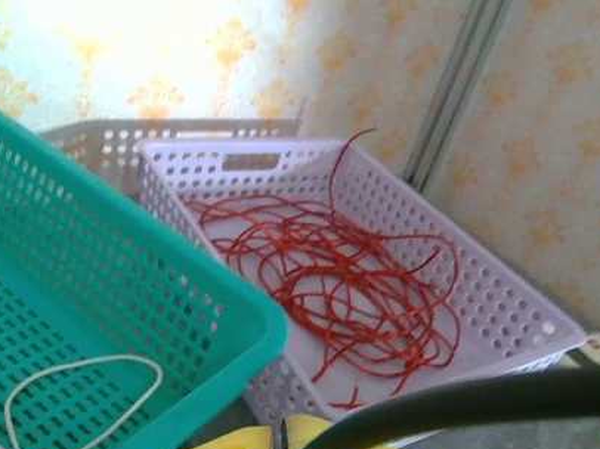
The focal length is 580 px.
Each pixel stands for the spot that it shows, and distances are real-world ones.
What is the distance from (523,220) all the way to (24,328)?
607 millimetres

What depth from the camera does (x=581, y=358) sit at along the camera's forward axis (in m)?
0.53

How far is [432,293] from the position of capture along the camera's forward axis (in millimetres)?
563

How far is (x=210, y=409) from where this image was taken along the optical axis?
26.7 centimetres

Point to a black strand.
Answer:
[494, 393]

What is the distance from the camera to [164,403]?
38.0 centimetres

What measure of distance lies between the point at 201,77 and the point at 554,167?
43.7 centimetres

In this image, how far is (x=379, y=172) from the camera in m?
0.62

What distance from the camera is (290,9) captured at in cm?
61.1

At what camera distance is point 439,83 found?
80.3cm

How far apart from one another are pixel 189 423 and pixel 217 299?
0.346 feet

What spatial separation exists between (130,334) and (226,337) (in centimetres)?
8.5

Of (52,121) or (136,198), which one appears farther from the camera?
(136,198)

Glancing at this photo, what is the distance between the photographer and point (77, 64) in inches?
20.35

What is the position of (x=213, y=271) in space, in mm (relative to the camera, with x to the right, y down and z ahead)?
(-53, 29, 355)

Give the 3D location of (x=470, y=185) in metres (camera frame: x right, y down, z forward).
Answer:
(0.238, -0.054, 0.820)

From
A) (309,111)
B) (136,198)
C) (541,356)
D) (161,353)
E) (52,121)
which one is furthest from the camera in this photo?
(309,111)

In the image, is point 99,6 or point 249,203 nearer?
point 99,6
